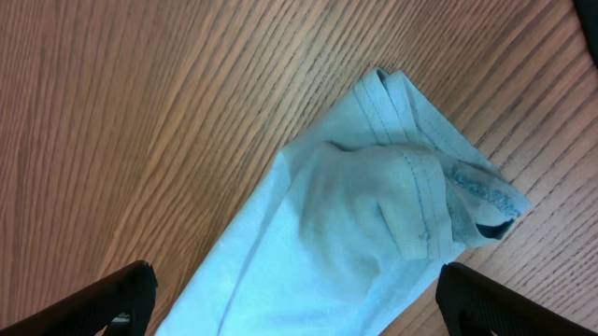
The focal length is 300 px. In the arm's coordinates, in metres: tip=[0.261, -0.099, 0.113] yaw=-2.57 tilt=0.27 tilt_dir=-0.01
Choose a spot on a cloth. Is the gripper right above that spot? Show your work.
Cloth: pixel (380, 195)
Spot straight below the gripper: (329, 190)
Gap right in the image ~ 0.027 m
Gap up in the image ~ 0.002 m
Image right, in the arm's axes = (cos(yaw), sin(yaw)) = (cos(-2.57), sin(-2.57)) = (-0.841, -0.541)
Image up, in the arm's axes = (-sin(yaw), cos(yaw)) = (0.541, -0.841)
Move = gap right * image right + gap up * image up = 0.027 * (-0.841, -0.541) + 0.002 * (0.541, -0.841) = (-0.022, -0.016) m
Goal = tip + move = (0.261, -0.099) + (-0.022, -0.016) = (0.239, -0.115) m
Distance to move = sqrt((-0.022)**2 + (-0.016)**2) = 0.027 m
Lined up (within 0.02 m)? 0.027 >= 0.02, so no
